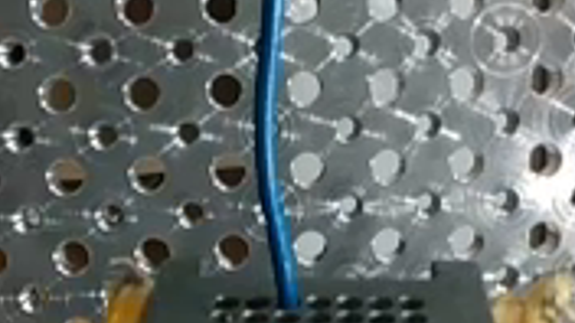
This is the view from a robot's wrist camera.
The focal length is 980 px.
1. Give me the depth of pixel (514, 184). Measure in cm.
25.0cm.
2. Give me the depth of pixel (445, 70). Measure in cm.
24.7cm.
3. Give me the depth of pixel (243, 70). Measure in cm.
24.5cm.
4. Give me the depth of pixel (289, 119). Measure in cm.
24.6cm.
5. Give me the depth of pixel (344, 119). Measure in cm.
24.6cm.
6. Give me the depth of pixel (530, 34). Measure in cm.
24.8cm.
